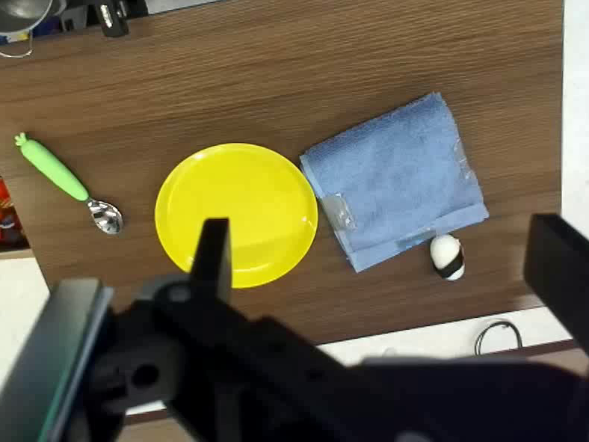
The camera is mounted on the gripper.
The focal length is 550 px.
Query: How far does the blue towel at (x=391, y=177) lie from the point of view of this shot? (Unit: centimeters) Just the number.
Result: 61.7
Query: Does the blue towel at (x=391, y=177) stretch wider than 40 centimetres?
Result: No.
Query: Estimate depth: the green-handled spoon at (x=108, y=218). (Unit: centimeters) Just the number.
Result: 62.5
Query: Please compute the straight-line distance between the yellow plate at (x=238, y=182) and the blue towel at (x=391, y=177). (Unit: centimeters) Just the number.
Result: 17.4
